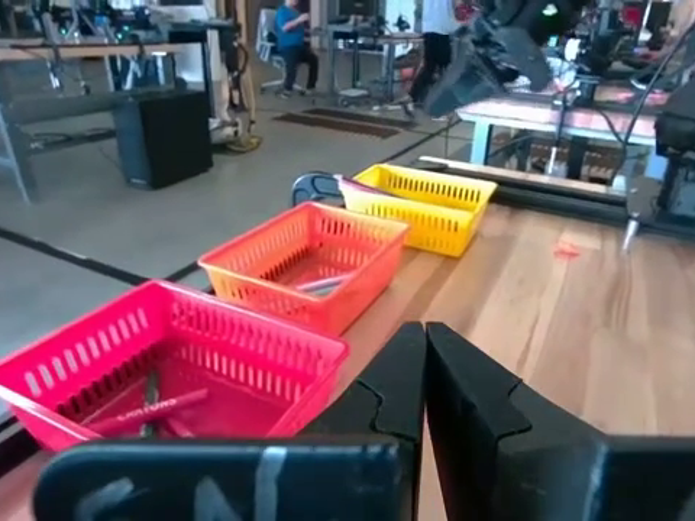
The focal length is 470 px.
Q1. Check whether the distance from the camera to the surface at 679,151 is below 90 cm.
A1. yes

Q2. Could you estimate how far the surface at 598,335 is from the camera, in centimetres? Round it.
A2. around 37 cm

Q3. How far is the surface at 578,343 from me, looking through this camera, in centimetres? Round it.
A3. around 36 cm

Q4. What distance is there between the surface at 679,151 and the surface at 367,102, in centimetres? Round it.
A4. around 541 cm

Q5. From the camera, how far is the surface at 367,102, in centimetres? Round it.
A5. around 562 cm

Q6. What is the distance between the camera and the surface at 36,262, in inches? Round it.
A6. around 93 in

